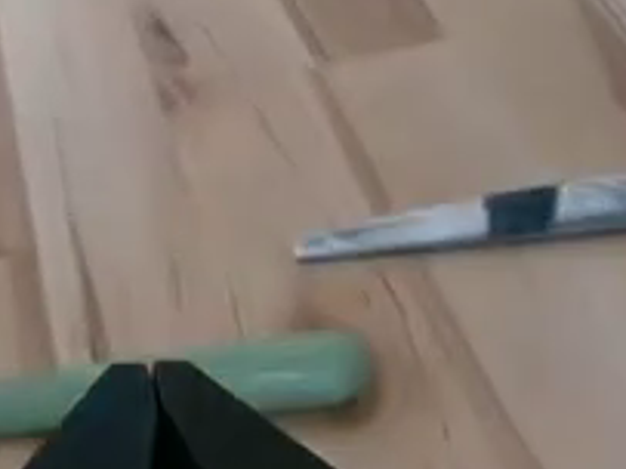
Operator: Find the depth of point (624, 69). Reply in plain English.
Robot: From where the picture was taken, point (624, 69) is about 12.0 inches away.
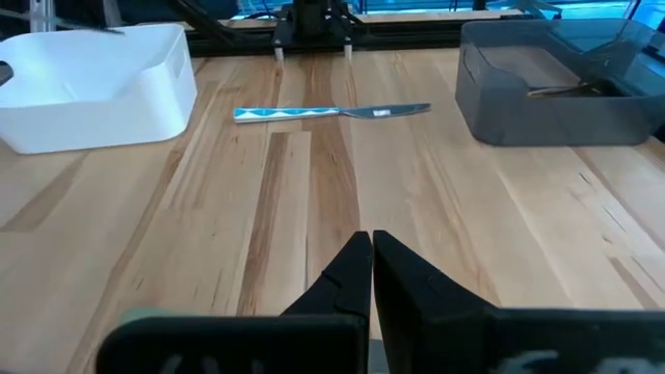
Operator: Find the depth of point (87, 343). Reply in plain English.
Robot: From where the picture was taken, point (87, 343) is about 8.3 inches away.
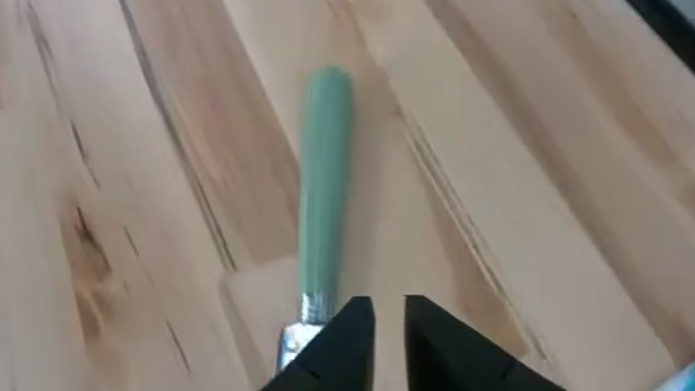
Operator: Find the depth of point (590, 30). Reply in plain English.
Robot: From where the picture was taken, point (590, 30) is about 8.7 inches away.
